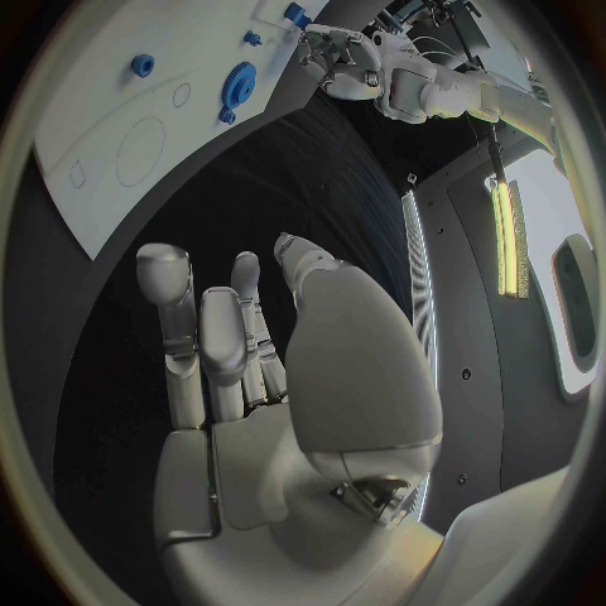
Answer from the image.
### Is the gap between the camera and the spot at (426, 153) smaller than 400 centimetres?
Yes.

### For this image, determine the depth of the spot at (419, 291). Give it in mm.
Approximately 1453 millimetres.

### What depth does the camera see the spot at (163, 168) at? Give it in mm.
Approximately 153 millimetres.

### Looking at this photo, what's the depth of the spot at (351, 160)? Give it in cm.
Approximately 140.7 centimetres.

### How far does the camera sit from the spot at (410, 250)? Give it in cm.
Approximately 173.5 centimetres.

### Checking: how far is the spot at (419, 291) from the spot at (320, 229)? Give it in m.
Approximately 1.273 metres.

